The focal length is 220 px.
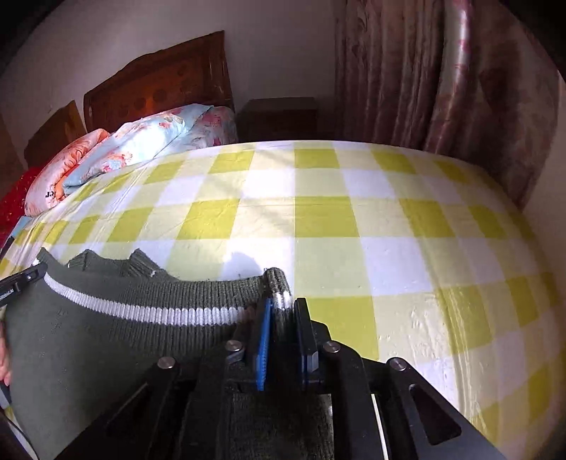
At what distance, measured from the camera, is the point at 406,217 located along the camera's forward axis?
7.53 inches

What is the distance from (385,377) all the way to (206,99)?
1.678 metres

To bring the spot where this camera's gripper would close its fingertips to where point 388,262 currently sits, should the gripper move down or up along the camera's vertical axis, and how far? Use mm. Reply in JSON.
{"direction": "up", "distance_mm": 23}

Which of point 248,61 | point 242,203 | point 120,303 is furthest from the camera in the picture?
point 248,61

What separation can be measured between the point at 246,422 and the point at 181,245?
15.6cm

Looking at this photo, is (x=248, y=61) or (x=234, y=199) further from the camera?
(x=248, y=61)

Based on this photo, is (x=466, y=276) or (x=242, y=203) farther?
(x=242, y=203)

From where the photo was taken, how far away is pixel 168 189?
0.250 metres

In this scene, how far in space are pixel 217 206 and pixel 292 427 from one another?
20.3cm

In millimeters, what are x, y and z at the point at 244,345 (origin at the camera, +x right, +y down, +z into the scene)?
(-14, 39, 78)

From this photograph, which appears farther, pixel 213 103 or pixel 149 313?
pixel 213 103

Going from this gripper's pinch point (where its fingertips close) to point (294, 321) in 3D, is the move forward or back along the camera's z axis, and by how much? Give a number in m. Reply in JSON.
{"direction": "back", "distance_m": 0.020}

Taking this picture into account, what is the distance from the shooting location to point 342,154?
0.270 metres

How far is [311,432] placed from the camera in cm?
8.4

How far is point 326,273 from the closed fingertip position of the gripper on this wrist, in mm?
47

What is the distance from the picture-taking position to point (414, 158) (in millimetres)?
267

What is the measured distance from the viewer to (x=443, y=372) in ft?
0.327

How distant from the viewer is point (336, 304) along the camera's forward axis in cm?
14.3

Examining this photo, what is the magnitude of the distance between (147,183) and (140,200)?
4.4 cm

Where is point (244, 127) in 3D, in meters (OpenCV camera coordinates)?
(-0.235, -0.754, 1.232)

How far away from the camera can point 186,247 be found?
185 millimetres

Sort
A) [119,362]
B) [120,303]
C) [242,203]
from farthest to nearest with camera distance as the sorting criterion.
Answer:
1. [242,203]
2. [120,303]
3. [119,362]

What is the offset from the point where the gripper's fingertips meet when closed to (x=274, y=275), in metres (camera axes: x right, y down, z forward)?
(-0.006, -0.019, 0.001)

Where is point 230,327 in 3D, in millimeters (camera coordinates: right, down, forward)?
(-30, 48, 122)

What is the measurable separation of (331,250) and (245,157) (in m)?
0.187

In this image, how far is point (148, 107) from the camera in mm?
1192

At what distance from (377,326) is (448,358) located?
64mm
